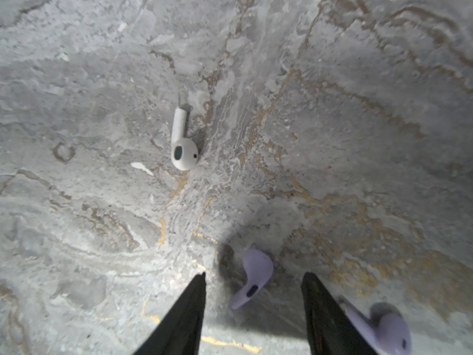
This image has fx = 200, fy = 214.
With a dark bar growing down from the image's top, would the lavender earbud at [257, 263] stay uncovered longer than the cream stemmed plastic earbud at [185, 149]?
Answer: yes
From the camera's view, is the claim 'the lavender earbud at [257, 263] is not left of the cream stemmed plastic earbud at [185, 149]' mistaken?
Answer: no
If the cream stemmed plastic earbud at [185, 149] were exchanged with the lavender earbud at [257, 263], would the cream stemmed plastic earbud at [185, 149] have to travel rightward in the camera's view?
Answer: yes
